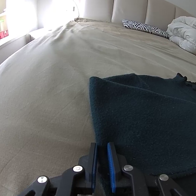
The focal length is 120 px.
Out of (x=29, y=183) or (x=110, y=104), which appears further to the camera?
(x=110, y=104)

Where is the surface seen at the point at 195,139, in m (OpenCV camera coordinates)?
(0.136, 0.051, 0.112)

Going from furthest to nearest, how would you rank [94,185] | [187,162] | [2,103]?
[2,103], [187,162], [94,185]

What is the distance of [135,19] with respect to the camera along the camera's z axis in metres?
1.275

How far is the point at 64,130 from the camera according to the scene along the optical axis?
120 mm

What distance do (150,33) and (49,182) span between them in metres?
1.524

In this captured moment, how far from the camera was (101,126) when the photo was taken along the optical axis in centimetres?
12.4

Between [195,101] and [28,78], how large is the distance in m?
0.349

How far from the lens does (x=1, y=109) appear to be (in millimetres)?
132

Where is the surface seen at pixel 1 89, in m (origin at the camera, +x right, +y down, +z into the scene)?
(-0.186, -0.025, 0.169)

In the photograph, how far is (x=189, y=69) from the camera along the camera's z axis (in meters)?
0.378

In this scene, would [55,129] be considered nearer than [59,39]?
Yes

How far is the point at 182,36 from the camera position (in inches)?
33.76

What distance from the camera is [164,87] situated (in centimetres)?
20.3

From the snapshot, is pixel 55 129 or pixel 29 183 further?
pixel 55 129

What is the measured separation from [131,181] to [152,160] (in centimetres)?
5.4

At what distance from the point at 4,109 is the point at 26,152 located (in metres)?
0.089

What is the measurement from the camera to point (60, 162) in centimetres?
9.2

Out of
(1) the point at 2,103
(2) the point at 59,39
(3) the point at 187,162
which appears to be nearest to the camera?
(3) the point at 187,162

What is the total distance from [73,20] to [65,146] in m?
1.564

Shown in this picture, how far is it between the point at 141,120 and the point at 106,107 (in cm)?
4.6

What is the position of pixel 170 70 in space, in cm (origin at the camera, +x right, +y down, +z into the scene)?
(21.4, -8.9, 29.7)

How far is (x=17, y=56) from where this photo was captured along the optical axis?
29.2cm
